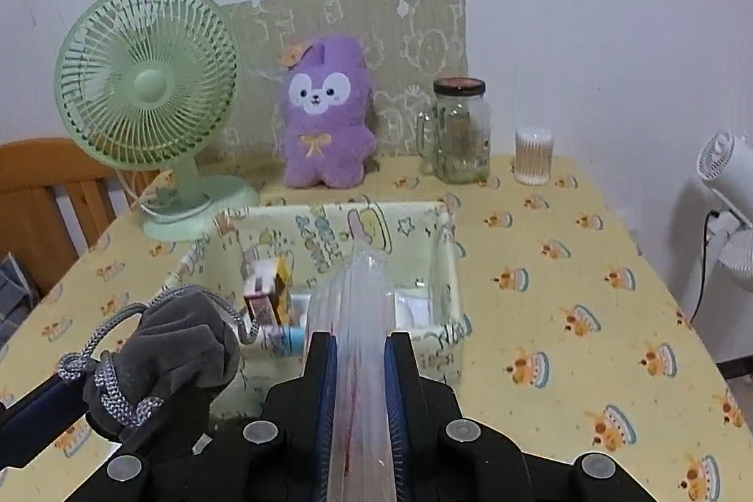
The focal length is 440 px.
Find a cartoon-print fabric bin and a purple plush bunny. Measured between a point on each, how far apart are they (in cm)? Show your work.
Cartoon-print fabric bin: at (316, 237), depth ≈ 37.3 cm
Purple plush bunny: at (327, 140), depth ≈ 60.0 cm
Difference in the image plane ≈ 13.3 cm
Depth difference = 60.0 - 37.3 = 22.7 cm
Distance = sqrt(difference in the image plane^2 + depth difference^2) = sqrt(13.3^2 + 22.7^2) = 26.3 cm
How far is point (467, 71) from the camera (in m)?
0.640
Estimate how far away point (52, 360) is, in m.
0.353
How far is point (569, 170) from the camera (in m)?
0.629
